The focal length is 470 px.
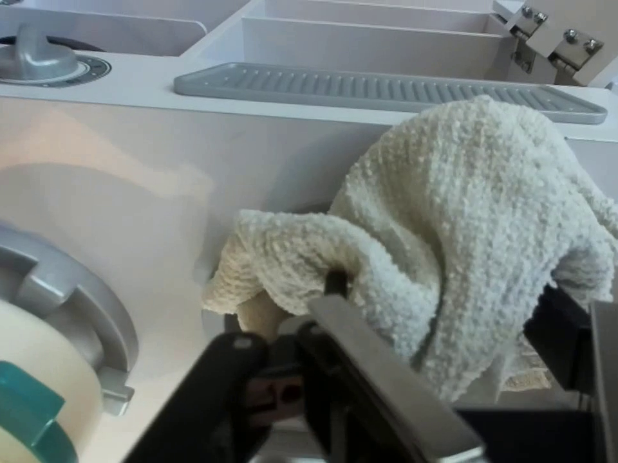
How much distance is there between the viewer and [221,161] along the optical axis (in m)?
0.20

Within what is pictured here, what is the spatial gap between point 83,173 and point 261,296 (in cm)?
9.0

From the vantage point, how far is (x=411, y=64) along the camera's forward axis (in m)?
0.41

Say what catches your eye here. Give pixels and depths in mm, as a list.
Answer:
- burner (105, 321): 241 mm
- play-kitchen countertop (162, 187): 206 mm

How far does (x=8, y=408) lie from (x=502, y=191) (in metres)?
0.18

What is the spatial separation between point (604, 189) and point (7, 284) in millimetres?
257

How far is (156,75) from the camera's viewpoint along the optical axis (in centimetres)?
22.4

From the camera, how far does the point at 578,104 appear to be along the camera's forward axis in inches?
7.94

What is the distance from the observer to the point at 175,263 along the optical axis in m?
0.23

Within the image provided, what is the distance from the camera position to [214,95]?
0.683 ft

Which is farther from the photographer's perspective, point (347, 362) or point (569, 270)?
point (569, 270)

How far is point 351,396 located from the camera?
0.09 metres

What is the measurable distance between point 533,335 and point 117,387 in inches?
8.09

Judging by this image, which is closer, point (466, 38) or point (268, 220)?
point (268, 220)

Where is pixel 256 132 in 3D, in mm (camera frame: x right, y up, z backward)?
(-20, 39, -187)

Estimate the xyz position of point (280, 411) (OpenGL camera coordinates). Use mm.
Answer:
(-7, -43, -114)

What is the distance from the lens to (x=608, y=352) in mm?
98

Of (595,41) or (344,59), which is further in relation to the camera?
(344,59)
